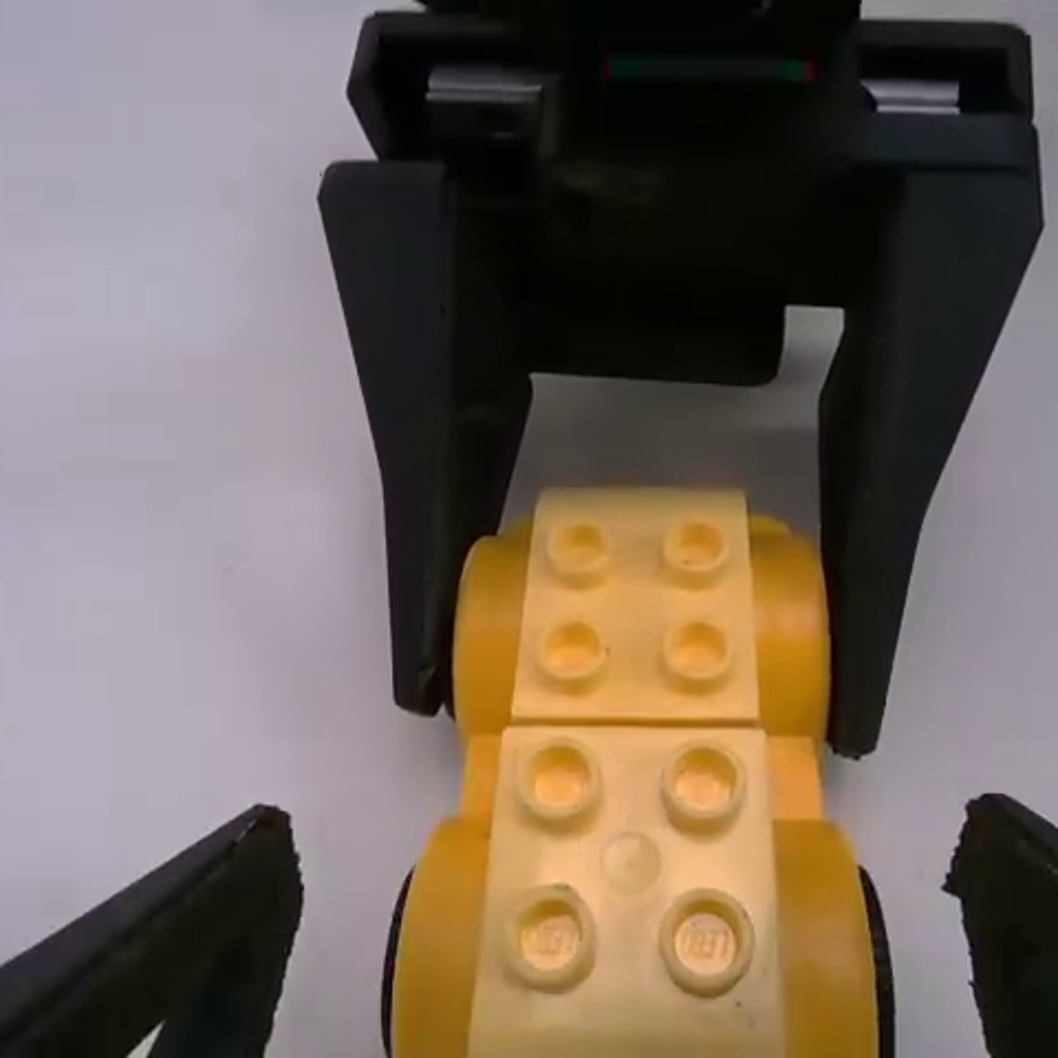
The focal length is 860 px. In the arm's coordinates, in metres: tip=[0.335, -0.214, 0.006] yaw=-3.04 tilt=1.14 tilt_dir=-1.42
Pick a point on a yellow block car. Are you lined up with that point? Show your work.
Yellow block car: at (627, 858)
Spot straight below the gripper: (629, 855)
Error right in the image: about 0.000 m
Error up in the image: about 0.000 m
Image right, in the arm's axes = (cos(yaw), sin(yaw)) = (cos(-3.04), sin(-3.04)) = (-0.995, -0.101)
Image up, in the arm's axes = (-sin(yaw), cos(yaw)) = (0.101, -0.995)
Move = error right * image right + error up * image up = 0.000 * (-0.995, -0.101) + 0.000 * (0.101, -0.995) = (0.000, 0.000) m
New position = tip + move = (0.335, -0.214) + (0.000, 0.000) = (0.335, -0.214) m
Length of the move = sqrt(0.000^2 + 0.000^2) = 0.000 m
Lined up (within 0.02 m)? 0.000 < 0.02, so yes
